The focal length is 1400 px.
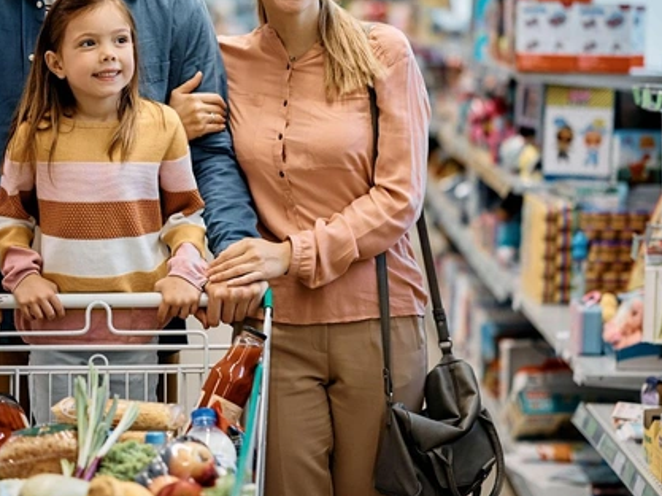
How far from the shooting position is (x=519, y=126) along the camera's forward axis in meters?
6.20

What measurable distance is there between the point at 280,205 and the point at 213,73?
327 mm

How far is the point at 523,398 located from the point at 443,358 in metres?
2.20

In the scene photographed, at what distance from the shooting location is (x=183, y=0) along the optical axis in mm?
2953

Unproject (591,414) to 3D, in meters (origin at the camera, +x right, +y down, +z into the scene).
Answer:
(0.77, 0.49, 4.20)

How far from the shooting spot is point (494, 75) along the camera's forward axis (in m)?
6.97

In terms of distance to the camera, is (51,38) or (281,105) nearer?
(51,38)

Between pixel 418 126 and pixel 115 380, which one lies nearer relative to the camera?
pixel 115 380

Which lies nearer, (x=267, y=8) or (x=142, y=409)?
(x=142, y=409)

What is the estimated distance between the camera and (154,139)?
2.66 meters

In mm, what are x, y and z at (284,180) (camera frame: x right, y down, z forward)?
(-100, -147, 3059)

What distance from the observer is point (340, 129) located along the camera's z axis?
304 centimetres

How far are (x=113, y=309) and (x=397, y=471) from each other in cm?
80

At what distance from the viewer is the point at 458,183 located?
8633mm

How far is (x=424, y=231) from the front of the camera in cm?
312

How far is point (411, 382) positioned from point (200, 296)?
807 mm

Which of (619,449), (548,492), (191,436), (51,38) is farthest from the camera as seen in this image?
(548,492)

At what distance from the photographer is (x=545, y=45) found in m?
5.58

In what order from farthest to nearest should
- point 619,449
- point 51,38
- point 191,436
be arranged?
point 619,449 → point 51,38 → point 191,436

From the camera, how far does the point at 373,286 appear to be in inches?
122

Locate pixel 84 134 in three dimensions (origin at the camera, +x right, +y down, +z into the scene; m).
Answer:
(-0.46, -0.21, 2.61)

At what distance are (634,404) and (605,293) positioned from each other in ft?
2.52

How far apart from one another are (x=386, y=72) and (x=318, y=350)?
627 mm
